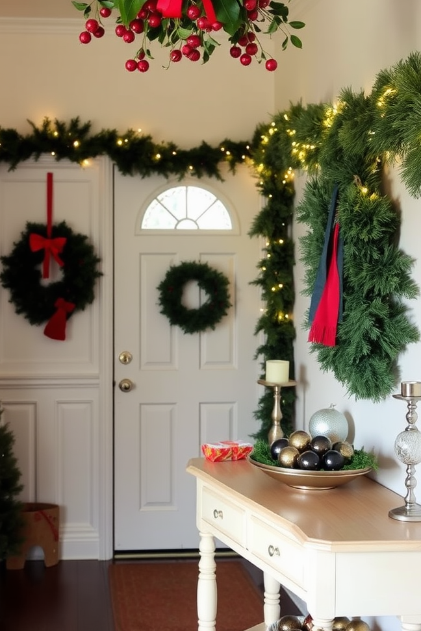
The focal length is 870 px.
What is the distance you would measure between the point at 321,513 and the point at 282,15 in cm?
145

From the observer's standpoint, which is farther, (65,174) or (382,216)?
(65,174)

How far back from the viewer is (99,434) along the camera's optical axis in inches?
191

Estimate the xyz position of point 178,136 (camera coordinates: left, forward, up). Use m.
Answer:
(0.18, 4.82, 1.01)

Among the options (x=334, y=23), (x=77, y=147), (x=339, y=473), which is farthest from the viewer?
(x=77, y=147)

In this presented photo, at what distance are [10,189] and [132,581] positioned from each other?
217 cm

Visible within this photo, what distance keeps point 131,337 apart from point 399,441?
2.44 meters

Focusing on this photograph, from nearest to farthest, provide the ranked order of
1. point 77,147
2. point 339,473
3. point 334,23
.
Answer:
1. point 339,473
2. point 334,23
3. point 77,147

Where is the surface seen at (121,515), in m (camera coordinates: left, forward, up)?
(0.49, 4.89, -1.11)

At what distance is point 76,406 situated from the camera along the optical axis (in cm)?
484

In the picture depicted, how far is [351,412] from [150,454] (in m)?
1.65

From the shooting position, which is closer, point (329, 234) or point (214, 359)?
point (329, 234)

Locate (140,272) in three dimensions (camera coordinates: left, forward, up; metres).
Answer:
(0.39, 4.85, 0.24)

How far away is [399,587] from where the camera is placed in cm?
243

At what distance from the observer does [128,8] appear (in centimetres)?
192

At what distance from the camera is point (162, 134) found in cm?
481

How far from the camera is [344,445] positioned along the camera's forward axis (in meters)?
3.00

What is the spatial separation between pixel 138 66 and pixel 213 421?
9.87 feet

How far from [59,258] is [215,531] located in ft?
6.84

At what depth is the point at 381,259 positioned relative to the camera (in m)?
3.05

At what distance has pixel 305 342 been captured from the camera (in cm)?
438

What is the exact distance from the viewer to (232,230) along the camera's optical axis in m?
4.90
